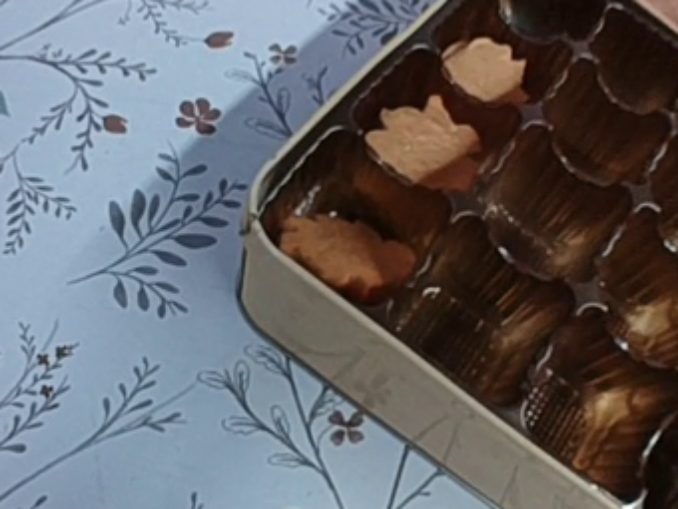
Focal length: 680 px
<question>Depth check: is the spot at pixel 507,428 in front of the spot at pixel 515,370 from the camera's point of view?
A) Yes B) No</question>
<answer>A</answer>
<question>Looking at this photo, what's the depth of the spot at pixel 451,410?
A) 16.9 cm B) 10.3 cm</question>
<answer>A</answer>
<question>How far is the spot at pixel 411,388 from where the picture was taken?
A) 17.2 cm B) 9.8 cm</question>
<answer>A</answer>
